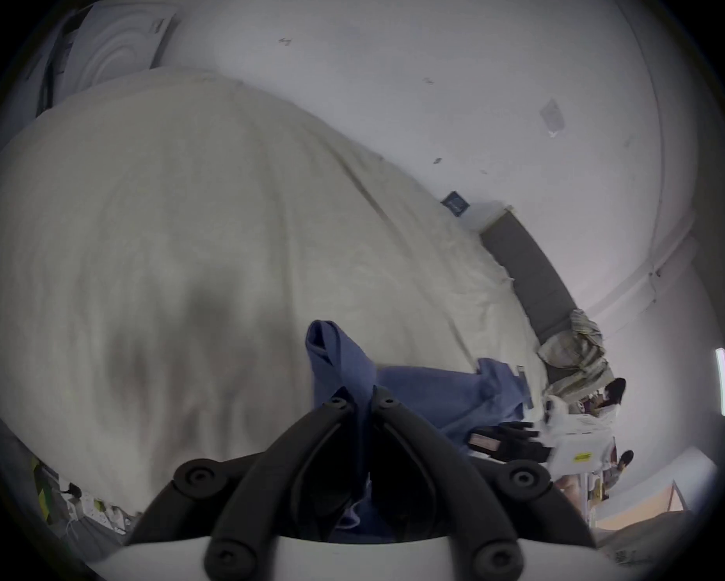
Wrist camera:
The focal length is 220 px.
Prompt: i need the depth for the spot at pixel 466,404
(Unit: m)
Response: 0.317 m or so.

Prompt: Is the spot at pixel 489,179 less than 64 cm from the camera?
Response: no

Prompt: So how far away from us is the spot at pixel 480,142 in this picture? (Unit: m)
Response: 0.938 m.

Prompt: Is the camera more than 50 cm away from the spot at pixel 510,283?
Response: yes

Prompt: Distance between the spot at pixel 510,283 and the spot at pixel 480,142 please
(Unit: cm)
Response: ~78.8 cm

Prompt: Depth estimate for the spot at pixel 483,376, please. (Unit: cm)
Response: I'd say 40.5 cm.

